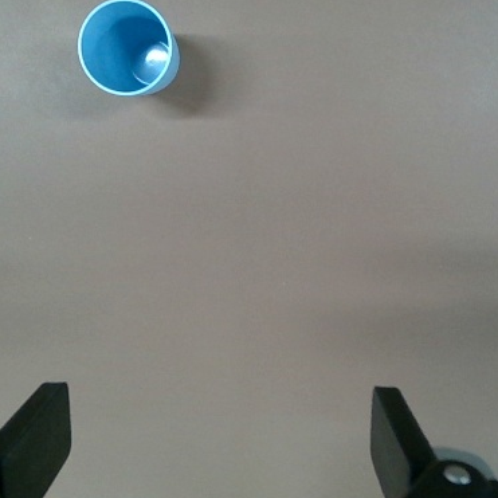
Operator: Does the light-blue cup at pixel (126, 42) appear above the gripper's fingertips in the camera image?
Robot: yes
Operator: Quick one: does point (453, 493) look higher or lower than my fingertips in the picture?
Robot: lower
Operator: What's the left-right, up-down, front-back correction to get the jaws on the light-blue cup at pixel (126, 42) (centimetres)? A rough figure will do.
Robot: left by 12 centimeters, up by 18 centimeters, forward by 37 centimeters
